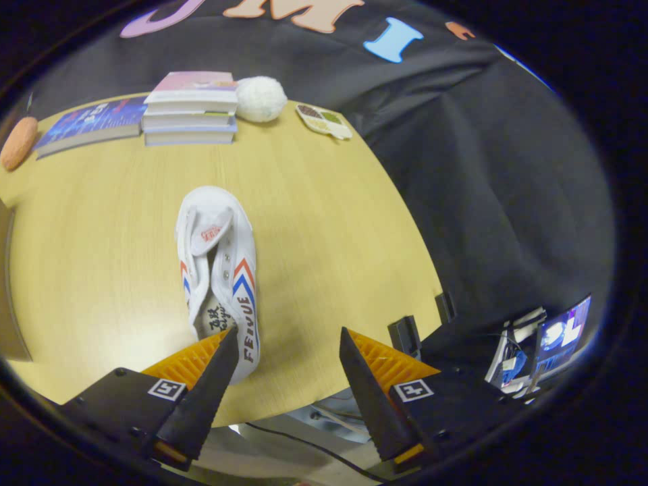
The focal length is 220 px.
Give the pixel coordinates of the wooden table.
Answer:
[97, 271]

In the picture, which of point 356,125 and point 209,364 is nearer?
point 209,364

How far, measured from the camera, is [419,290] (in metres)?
0.44

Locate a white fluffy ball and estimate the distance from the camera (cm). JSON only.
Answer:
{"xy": [260, 98], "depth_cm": 34.6}

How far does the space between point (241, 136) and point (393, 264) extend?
0.43 m

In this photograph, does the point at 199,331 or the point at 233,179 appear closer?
the point at 199,331

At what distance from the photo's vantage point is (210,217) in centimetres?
21.1

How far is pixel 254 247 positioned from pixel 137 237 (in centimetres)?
15.7

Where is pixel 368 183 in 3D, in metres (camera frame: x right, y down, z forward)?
(0.112, -0.167, 0.526)

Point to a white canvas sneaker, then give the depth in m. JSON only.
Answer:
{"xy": [218, 271], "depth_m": 0.193}

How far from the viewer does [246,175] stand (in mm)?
347

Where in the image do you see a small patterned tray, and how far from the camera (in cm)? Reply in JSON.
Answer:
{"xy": [325, 119], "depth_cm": 55.8}

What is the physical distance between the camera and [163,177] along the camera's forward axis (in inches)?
10.25

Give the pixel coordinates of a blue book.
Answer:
(90, 121)

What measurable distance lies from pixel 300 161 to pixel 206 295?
1.202 feet

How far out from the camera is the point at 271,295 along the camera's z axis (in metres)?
0.27

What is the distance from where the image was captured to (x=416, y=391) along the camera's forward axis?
6.4cm

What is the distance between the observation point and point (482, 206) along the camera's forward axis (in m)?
0.68

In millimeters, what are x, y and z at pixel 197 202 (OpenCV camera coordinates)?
(-144, -55, 221)

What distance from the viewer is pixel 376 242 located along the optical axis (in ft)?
1.42

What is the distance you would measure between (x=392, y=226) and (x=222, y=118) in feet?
1.43
